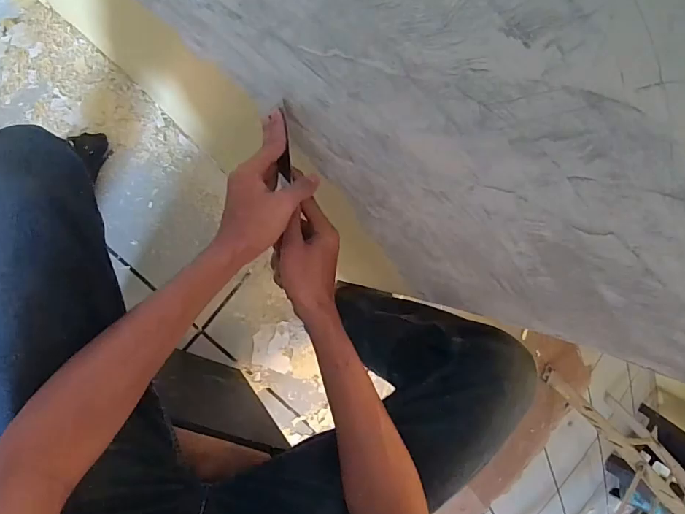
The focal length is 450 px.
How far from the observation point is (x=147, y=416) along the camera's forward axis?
0.392m

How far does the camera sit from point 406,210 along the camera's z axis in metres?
0.435

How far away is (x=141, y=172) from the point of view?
2.515ft

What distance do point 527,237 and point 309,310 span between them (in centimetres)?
21.5

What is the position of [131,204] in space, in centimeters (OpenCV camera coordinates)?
(-38.0, -10.4, 75.8)

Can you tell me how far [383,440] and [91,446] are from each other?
0.849ft

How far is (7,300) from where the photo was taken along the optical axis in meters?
0.243

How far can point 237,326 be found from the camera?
0.868 metres

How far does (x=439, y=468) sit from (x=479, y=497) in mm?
929

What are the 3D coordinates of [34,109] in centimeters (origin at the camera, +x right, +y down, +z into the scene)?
(-54.8, -30.4, 66.9)

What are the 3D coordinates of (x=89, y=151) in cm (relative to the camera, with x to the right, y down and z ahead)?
(-44.8, -20.9, 71.8)

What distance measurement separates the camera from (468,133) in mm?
289

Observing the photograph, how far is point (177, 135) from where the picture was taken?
31.19 inches

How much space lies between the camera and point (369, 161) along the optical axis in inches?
16.30

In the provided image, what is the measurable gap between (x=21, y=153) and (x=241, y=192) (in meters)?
0.199

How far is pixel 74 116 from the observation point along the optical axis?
2.318 ft
